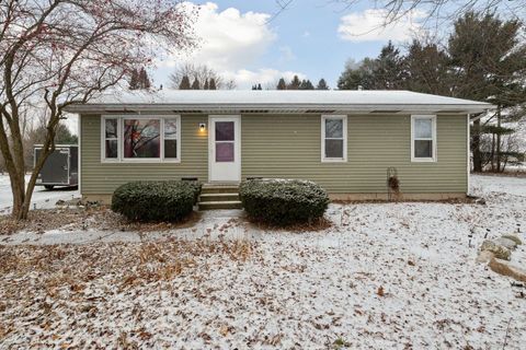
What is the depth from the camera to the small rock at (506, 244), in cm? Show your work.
Edge pixels: (493, 239), (518, 245)
Physical span across the line of sight ≈ 42.2 cm
Span in pixels = √((518 - 493)² + (245 - 239)²) = 26 px
Focal length ≈ 290 px
Depth = focal length × physical span / span in pixels = 290 × 42.2 / 26 = 470.7 cm
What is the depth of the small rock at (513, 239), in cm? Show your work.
Edge pixels: (502, 235), (521, 244)
Physical span across the line of sight ≈ 36.3 cm
Span in pixels = √((521 - 502)² + (244 - 235)²) = 21 px
Depth = focal length × physical span / span in pixels = 290 × 36.3 / 21 = 501.3 cm
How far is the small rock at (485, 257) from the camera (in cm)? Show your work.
Edge pixels: (476, 257), (494, 257)
Physical span across the line of sight ≈ 25.8 cm
Span in pixels = 494 - 476 = 18 px
Depth = focal length × physical span / span in pixels = 290 × 25.8 / 18 = 415.7 cm
